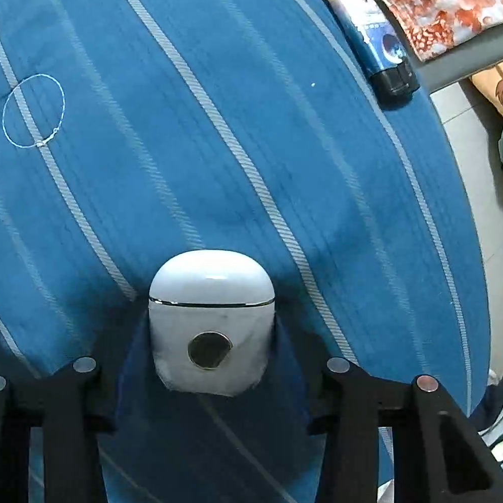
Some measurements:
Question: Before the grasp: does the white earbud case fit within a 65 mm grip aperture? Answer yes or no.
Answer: yes

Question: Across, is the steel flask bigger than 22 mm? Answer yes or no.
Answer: no steel flask in view

